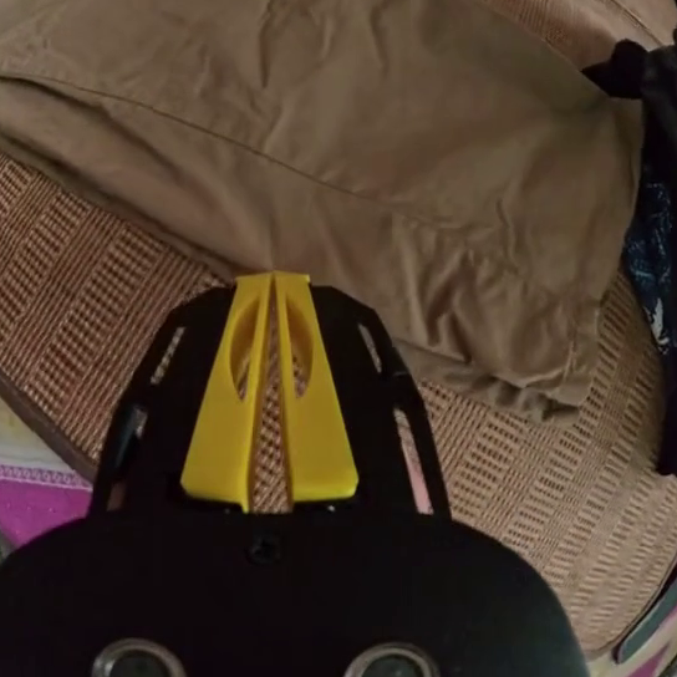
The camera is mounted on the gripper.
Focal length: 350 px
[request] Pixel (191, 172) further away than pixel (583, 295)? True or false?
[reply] false
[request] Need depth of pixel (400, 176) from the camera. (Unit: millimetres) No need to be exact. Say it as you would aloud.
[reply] two hundred eighty millimetres
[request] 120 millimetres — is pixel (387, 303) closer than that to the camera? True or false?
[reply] false
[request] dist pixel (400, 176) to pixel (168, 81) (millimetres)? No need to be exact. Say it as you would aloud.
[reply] two hundred thirty-two millimetres
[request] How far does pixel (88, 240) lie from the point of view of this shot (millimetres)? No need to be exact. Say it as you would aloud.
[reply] two hundred forty-eight millimetres
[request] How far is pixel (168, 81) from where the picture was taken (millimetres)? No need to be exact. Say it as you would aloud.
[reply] two hundred forty-seven millimetres
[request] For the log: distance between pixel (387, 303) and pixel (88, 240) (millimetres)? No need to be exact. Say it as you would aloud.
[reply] two hundred fifty-eight millimetres
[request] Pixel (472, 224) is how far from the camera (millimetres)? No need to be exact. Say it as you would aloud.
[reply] two hundred eighty-nine millimetres
